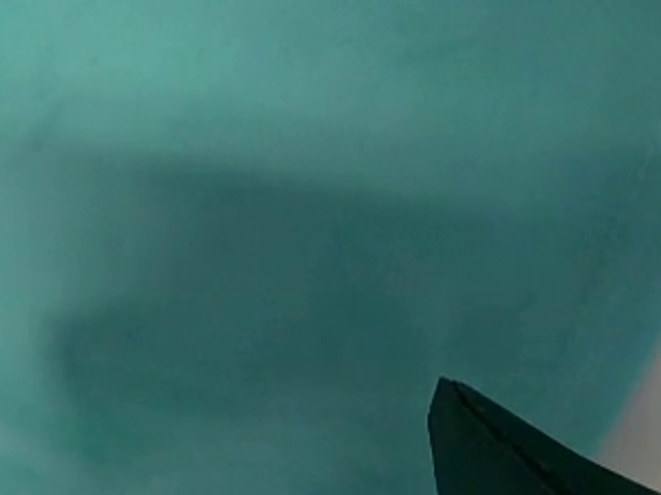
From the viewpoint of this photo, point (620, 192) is 0.137 meters away.
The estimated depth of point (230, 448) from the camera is 0.174 meters.
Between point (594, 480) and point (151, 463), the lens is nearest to point (594, 480).
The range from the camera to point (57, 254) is 0.157 meters.
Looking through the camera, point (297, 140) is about 0.140 meters away.
